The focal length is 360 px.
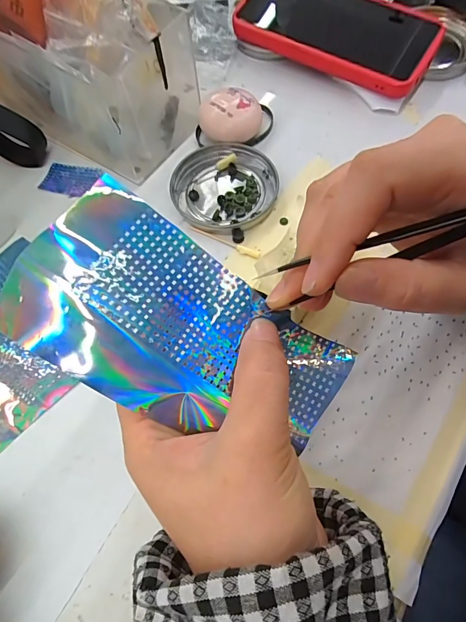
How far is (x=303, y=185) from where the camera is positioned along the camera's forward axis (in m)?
0.297

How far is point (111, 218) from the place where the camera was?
151 mm

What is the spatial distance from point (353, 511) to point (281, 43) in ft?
1.207

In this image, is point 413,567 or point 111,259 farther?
point 413,567

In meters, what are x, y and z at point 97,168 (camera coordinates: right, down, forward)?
(-0.103, -0.102, 0.326)

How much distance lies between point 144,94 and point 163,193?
0.196 ft

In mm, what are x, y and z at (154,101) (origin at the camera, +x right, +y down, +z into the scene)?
(-52, -138, 299)

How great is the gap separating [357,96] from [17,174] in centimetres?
28.7

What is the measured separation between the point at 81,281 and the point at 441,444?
0.668ft

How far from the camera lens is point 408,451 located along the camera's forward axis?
19.0 cm

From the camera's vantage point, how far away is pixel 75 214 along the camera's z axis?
0.146 metres

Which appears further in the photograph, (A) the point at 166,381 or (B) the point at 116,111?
(B) the point at 116,111

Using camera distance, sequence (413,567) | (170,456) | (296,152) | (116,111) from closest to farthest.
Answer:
(170,456) → (413,567) → (116,111) → (296,152)

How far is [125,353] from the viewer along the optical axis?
0.133m

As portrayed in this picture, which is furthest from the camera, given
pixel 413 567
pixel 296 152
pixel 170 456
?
pixel 296 152

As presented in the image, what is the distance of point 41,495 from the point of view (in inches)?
7.87

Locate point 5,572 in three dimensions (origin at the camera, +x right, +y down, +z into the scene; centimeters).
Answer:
(-12.4, 14.5, 18.2)

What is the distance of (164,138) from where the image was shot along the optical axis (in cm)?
32.5

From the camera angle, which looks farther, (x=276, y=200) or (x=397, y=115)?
(x=397, y=115)

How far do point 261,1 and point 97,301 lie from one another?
402 millimetres

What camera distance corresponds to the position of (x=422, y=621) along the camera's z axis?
259 mm

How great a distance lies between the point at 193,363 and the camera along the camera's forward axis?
5.42 inches

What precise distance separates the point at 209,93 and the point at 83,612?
1.284ft
